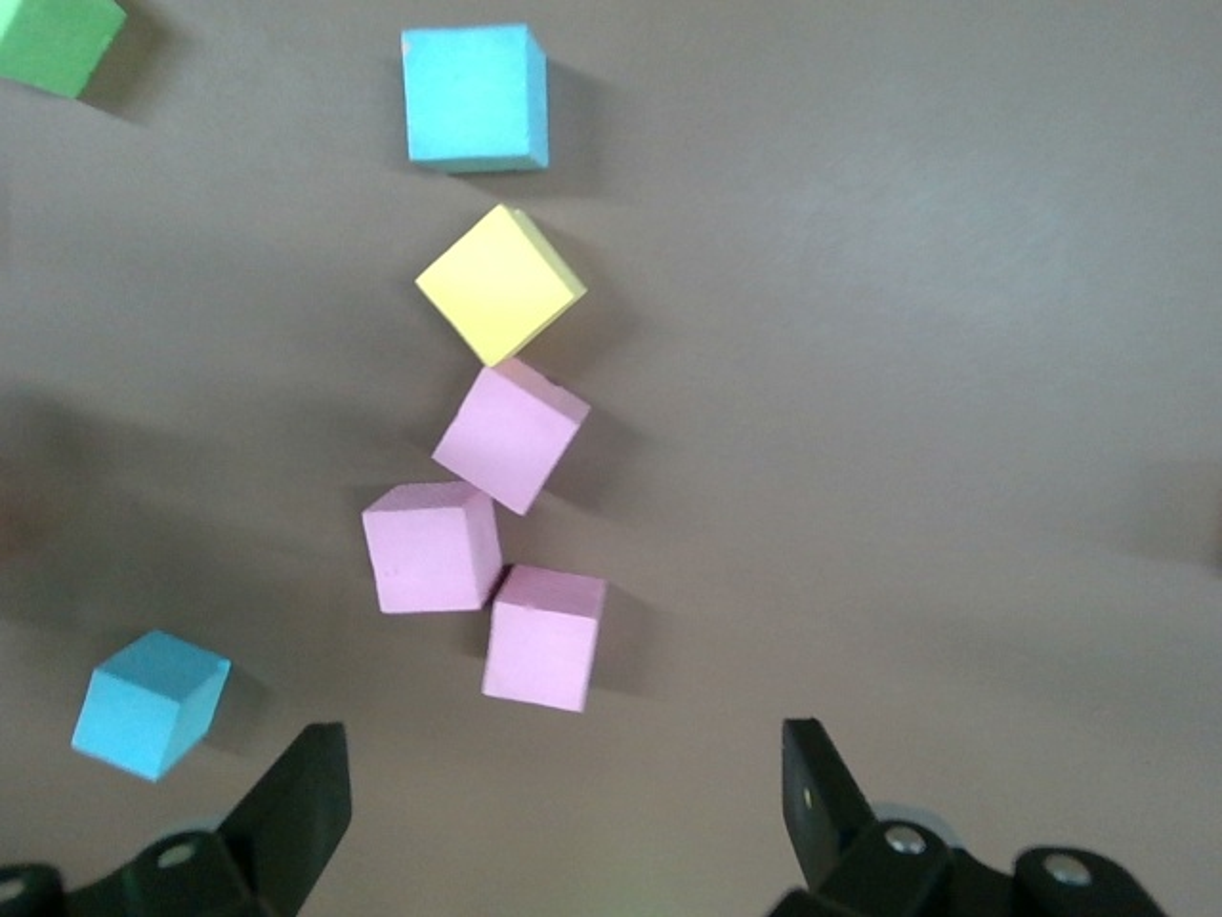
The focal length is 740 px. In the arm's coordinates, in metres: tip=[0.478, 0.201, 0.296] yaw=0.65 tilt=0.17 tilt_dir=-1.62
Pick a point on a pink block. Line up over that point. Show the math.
Pink block: pixel (516, 425)
Going straight down, the gripper lands at: (645, 440)
Error right in the image ≈ -0.066 m
Error up in the image ≈ 0.021 m
Image right, in the arm's axes = (cos(yaw), sin(yaw)) = (cos(0.65), sin(0.65)) = (0.796, 0.605)
Image up, in the arm's axes = (-sin(yaw), cos(yaw)) = (-0.605, 0.796)
Move = error right × image right + error up × image up = -0.066 × (0.796, 0.605) + 0.021 × (-0.605, 0.796) = (-0.065, -0.023) m
Goal = tip + move = (0.478, 0.201) + (-0.065, -0.023) = (0.413, 0.178) m
Length of the move = √((-0.065)² + (-0.023)²) = 0.069 m
Lined up before the move (within 0.02 m)? 0.069 ≥ 0.02, so no
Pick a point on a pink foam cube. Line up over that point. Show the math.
Pink foam cube: pixel (545, 610)
Going straight down, the gripper lands at: (645, 440)
Error right in the image ≈ -0.054 m
Error up in the image ≈ -0.088 m
Image right, in the arm's axes = (cos(yaw), sin(yaw)) = (cos(0.65), sin(0.65)) = (0.796, 0.605)
Image up, in the arm's axes = (-sin(yaw), cos(yaw)) = (-0.605, 0.796)
Move = error right × image right + error up × image up = -0.054 × (0.796, 0.605) + (-0.088) × (-0.605, 0.796) = (0.010, -0.103) m
Goal = tip + move = (0.478, 0.201) + (0.010, -0.103) = (0.488, 0.098) m
Length of the move = √(0.010² + (-0.103)²) = 0.103 m
Lined up before the move (within 0.02 m)? 0.103 ≥ 0.02, so no
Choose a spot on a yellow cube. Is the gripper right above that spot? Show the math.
Yellow cube: pixel (503, 285)
Going straight down, the gripper lands at: (645, 440)
Error right in the image ≈ -0.068 m
Error up in the image ≈ 0.093 m
Image right, in the arm's axes = (cos(yaw), sin(yaw)) = (cos(0.65), sin(0.65)) = (0.796, 0.605)
Image up, in the arm's axes = (-sin(yaw), cos(yaw)) = (-0.605, 0.796)
Move = error right × image right + error up × image up = -0.068 × (0.796, 0.605) + 0.093 × (-0.605, 0.796) = (-0.110, 0.033) m
Goal = tip + move = (0.478, 0.201) + (-0.110, 0.033) = (0.368, 0.234) m
Length of the move = √((-0.110)² + 0.033²) = 0.115 m
Lined up (within 0.02 m)? 0.115 ≥ 0.02, so no
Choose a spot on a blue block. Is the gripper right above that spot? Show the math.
Blue block: pixel (155, 696)
Going straight down, the gripper lands at: (645, 440)
Error right in the image ≈ -0.306 m
Error up in the image ≈ -0.155 m
Image right, in the arm's axes = (cos(yaw), sin(yaw)) = (cos(0.65), sin(0.65)) = (0.796, 0.605)
Image up, in the arm's axes = (-sin(yaw), cos(yaw)) = (-0.605, 0.796)
Move = error right × image right + error up × image up = -0.306 × (0.796, 0.605) + (-0.155) × (-0.605, 0.796) = (-0.150, -0.309) m
Goal = tip + move = (0.478, 0.201) + (-0.150, -0.309) = (0.328, -0.108) m
Length of the move = √((-0.150)² + (-0.309)²) = 0.343 m
Lined up (within 0.02 m)? 0.343 ≥ 0.02, so no
